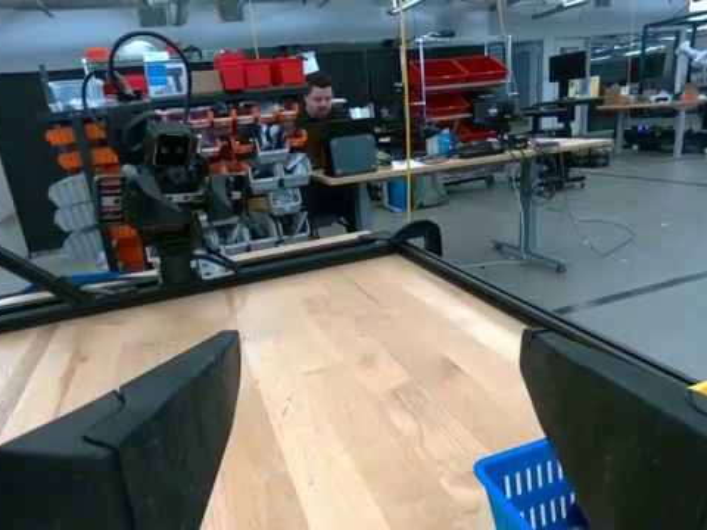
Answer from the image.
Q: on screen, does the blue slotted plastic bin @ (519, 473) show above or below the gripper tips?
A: below
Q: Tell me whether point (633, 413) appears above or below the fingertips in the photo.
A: below
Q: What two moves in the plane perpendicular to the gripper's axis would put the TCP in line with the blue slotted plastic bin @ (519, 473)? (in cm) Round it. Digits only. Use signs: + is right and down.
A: 9, 14
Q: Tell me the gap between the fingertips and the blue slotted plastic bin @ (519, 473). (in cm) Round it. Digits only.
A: 20
